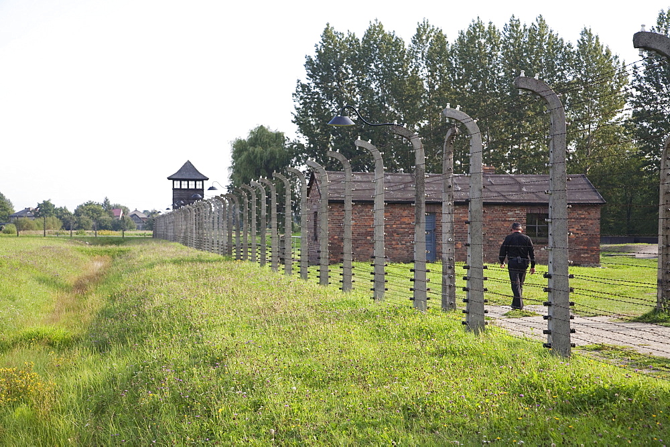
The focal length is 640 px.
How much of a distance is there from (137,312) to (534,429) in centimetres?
820

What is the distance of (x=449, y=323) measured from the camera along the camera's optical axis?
8.10m

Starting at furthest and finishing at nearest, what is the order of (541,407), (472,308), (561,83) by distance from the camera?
(561,83), (472,308), (541,407)

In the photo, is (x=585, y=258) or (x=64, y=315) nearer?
(x=64, y=315)

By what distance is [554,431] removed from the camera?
429cm

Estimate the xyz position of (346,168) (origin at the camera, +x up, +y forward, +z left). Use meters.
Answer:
(1.02, 11.82, -0.21)

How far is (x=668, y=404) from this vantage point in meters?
4.52

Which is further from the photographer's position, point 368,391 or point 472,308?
point 472,308

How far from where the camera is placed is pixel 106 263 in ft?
101

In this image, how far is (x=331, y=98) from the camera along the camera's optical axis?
52094 millimetres

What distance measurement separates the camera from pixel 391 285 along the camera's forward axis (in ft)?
52.4

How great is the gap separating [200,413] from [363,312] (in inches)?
152

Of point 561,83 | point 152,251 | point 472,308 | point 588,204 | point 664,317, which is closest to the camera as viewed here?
point 472,308

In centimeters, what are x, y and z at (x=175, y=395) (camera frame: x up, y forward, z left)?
(-166, 611, 154)

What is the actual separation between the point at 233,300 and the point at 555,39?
42.9 meters

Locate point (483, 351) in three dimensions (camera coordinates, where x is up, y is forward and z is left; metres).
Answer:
(-1.31, 6.49, -1.52)

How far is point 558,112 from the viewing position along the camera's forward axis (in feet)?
20.6

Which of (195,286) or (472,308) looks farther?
(195,286)

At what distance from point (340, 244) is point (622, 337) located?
17.5 metres

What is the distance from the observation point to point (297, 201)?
5147 cm

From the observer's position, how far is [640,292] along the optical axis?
14.3m

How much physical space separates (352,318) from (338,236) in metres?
16.7

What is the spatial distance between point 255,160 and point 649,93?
28989 millimetres
